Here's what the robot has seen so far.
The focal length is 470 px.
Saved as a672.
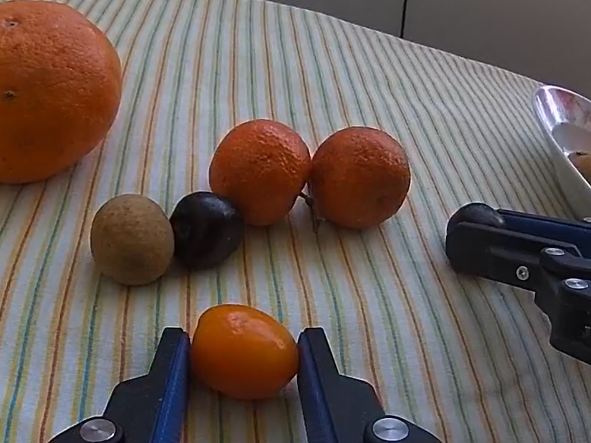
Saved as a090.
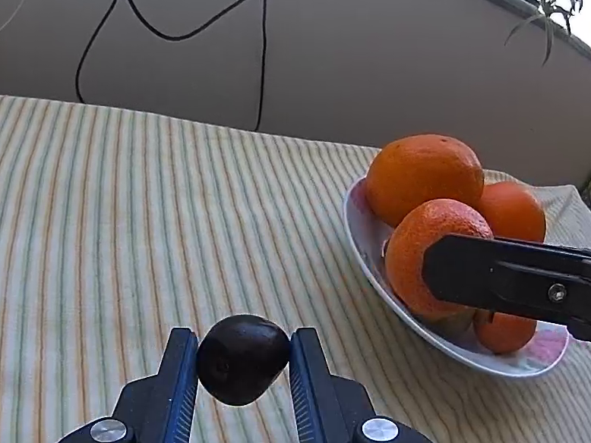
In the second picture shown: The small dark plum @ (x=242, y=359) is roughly 2.1 centimetres across.
